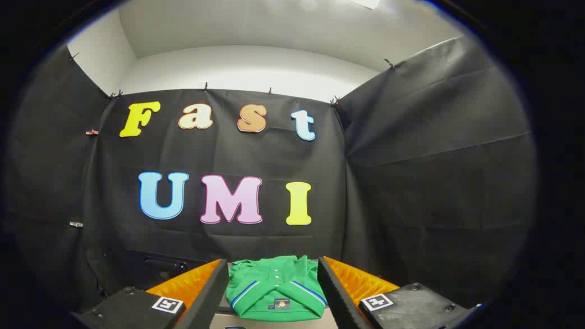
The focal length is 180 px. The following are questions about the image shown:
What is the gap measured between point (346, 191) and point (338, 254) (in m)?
0.474

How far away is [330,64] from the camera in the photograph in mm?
2017

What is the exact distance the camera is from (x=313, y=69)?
5.964 ft

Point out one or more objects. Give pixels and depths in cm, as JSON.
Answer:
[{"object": "folded green shirt", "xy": [276, 291], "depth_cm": 28.8}]

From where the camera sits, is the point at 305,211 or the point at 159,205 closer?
the point at 159,205

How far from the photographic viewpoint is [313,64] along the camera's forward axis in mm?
1874

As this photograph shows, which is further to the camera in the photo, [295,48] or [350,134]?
[295,48]

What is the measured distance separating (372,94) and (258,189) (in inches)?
38.34

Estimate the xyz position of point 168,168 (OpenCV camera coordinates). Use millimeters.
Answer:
(-724, 7, 906)

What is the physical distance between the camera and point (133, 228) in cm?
68.8

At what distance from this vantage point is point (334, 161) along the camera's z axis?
1.248 metres

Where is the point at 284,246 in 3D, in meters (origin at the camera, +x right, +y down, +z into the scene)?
(-0.041, 0.550, 0.982)

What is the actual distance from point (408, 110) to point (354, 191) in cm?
64.7

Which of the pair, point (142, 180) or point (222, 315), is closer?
point (222, 315)

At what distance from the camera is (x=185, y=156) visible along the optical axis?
38.25 inches

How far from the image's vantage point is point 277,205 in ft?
3.492

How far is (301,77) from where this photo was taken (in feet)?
5.443

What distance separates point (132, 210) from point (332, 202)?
4.097 ft
